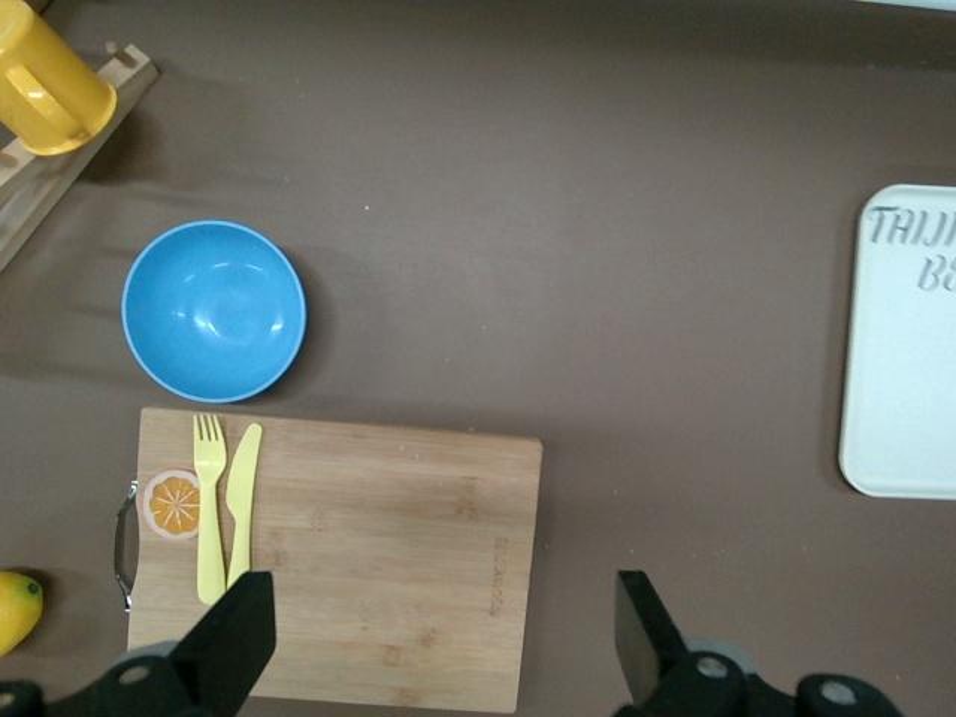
Query: Forward distance along the gripper's pointing direction, fingertips to the orange at pixel 171,499? Answer in cm.
Result: 29.8
Query: The orange at pixel 171,499 sideways from the fingers: how far? Answer in cm. Use signs: + is right.
Result: -24.4
Query: Is the pale yellow knife at pixel 241,486 left or right of the gripper, and by how much? Answer in cm. Use signs: + is right.
Result: -18.8
Query: Tell me how far into the scene the blue bowl at pixel 214,299 sits, measured from the camera. Answer in cm.
Result: 46.4
Query: Are you pointing at the cutting board at pixel 393,534 closely enough that the miss is under 5 cm? Yes or no?
Result: no
Query: Compute the lateral displacement of the blue bowl at pixel 214,299 from the center of the fingertips. Answer in cm. Positive means right.
Result: -20.7
Query: I want to point straight at the blue bowl at pixel 214,299. In my camera view, up or down?
Result: up
